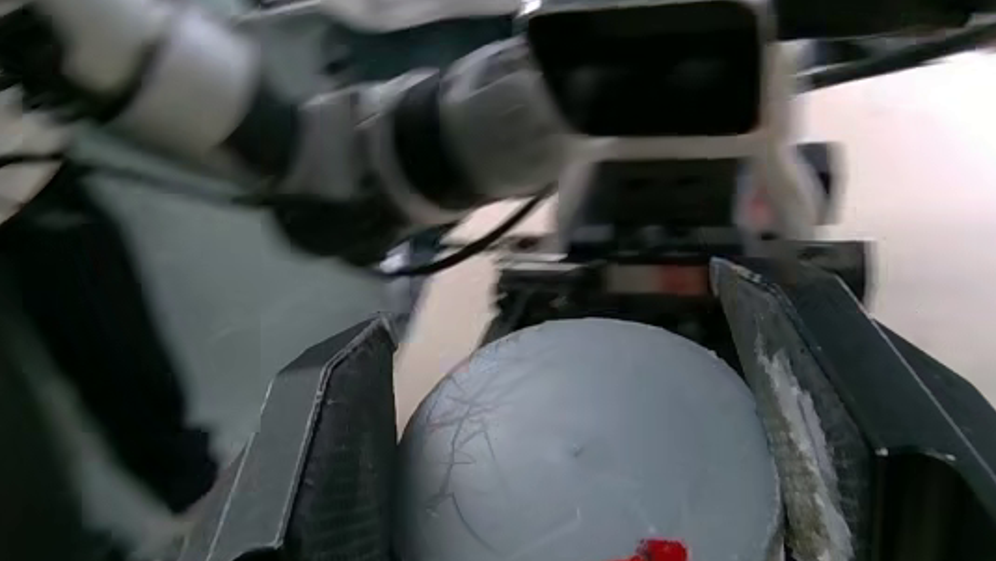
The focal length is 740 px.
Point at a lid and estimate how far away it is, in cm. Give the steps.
Position in the image: (581, 470)
Edges: (398, 520), (776, 466)
Apparent size = sqrt((776 - 398)**2 + (520 - 466)**2) = 382 px
True size ~ 4.2 cm
Distance = focal length * true size / apparent size = 740 * 4.2 / 382 = 8.1 cm
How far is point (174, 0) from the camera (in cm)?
29.4
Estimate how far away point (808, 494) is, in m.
0.07
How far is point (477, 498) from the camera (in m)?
0.08
